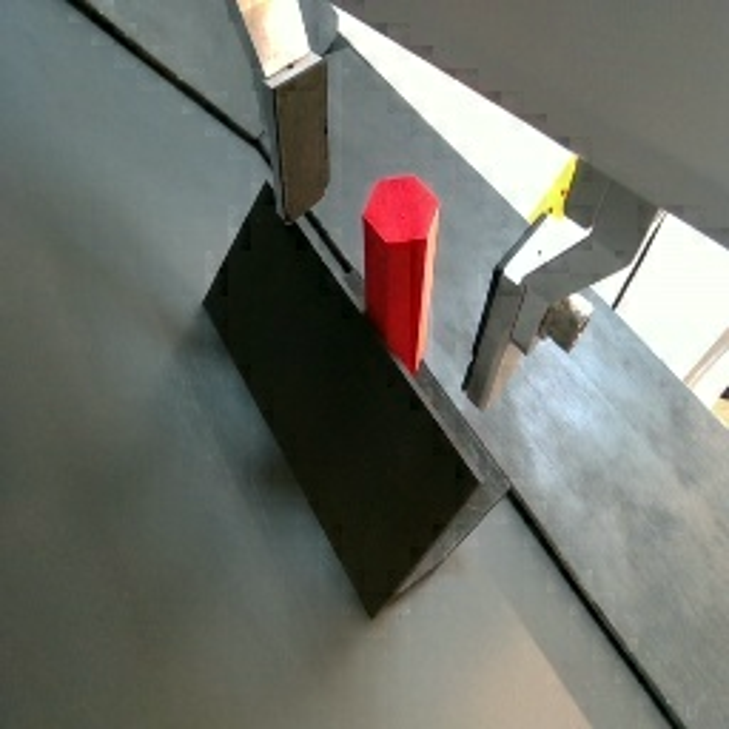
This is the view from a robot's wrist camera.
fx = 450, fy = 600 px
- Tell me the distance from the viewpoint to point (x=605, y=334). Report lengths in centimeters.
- 41.8 cm
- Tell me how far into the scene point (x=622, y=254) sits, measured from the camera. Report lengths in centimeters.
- 8.9 cm
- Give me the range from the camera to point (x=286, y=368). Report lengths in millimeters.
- 165 mm
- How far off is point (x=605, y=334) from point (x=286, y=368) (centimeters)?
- 36.4 cm
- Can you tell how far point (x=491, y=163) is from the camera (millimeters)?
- 619 mm
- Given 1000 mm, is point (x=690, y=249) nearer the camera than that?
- yes
